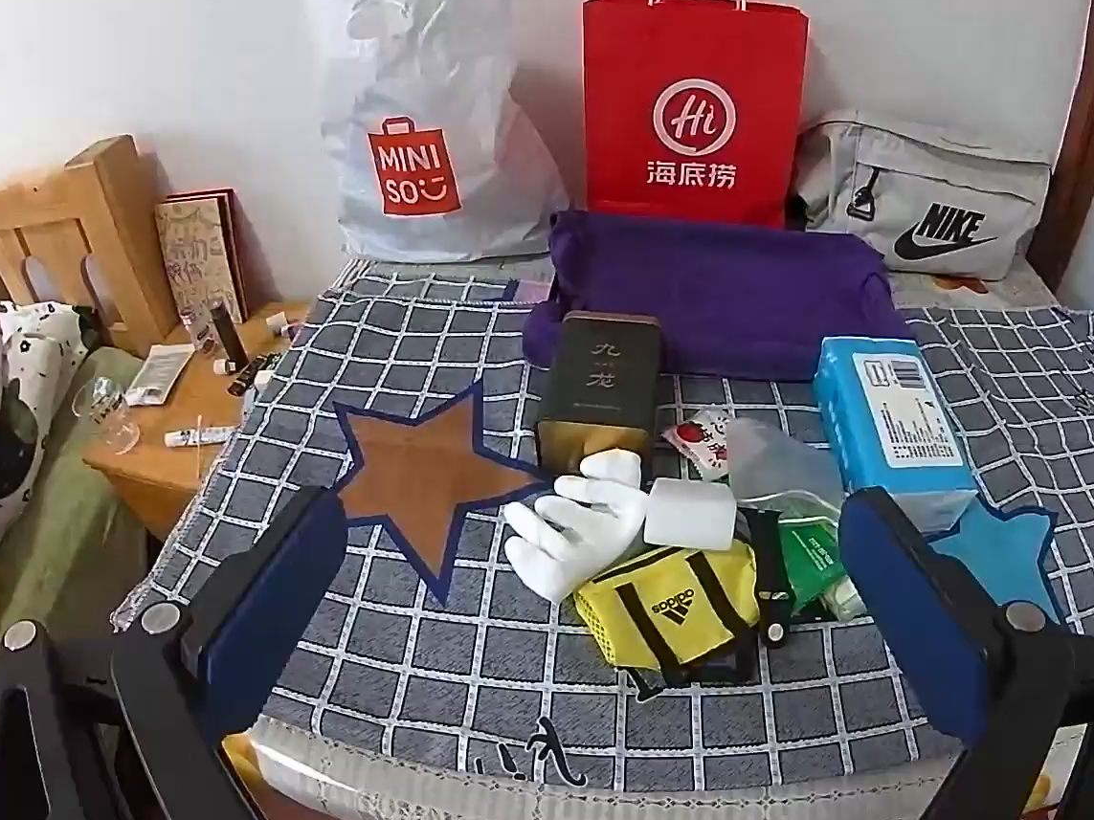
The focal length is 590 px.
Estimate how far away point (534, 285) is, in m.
0.60
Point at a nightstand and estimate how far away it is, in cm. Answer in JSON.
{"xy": [154, 476], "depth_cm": 58.5}
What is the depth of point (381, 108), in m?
0.50
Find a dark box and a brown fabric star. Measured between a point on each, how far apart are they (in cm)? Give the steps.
Dark box: pixel (601, 390), depth ≈ 40.1 cm
Brown fabric star: pixel (420, 472), depth ≈ 41.3 cm
Gap across the image ≈ 14.8 cm
Depth gap = 41.3 − 40.1 = 1.2 cm
Total distance = √(gap across the image² + depth gap²) = √(14.8² + 1.2²) = 14.8 cm
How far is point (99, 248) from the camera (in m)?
0.69
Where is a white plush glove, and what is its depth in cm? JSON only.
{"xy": [574, 533], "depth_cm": 34.4}
